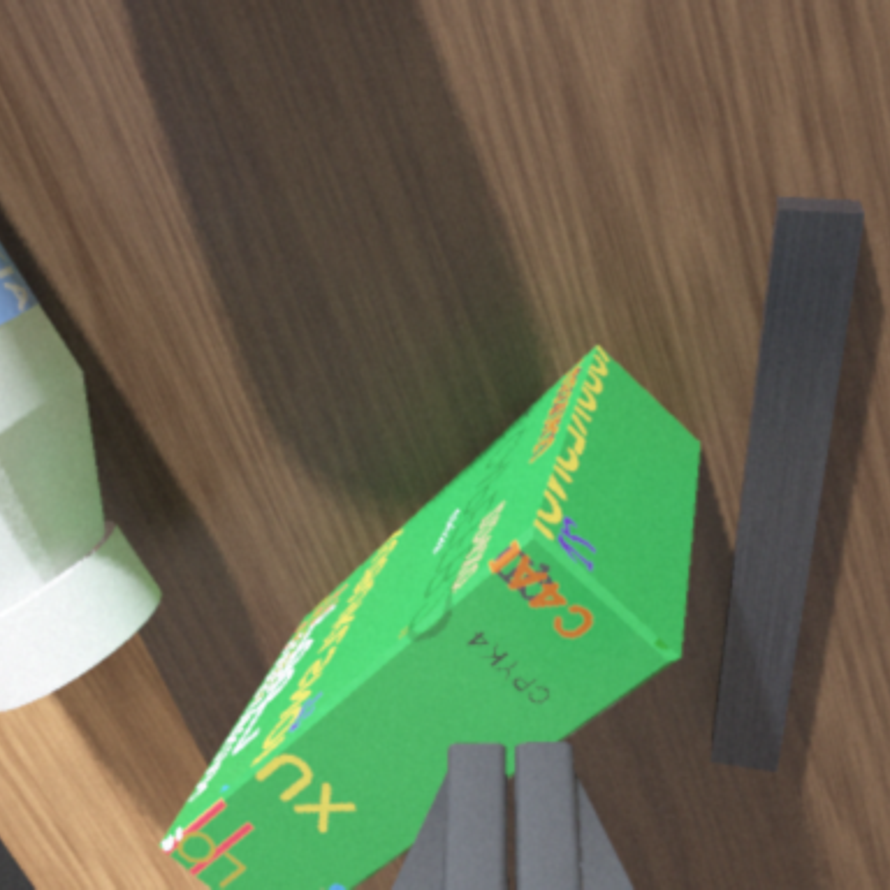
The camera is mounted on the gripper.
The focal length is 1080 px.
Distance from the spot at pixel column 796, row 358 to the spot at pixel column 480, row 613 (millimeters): 57
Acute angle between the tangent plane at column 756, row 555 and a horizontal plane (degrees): 0
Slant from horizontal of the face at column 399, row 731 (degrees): 0
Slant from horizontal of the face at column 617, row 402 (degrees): 90
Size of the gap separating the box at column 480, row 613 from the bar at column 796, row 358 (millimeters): 6
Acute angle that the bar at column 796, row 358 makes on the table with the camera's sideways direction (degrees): 89
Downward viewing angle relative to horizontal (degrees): 61
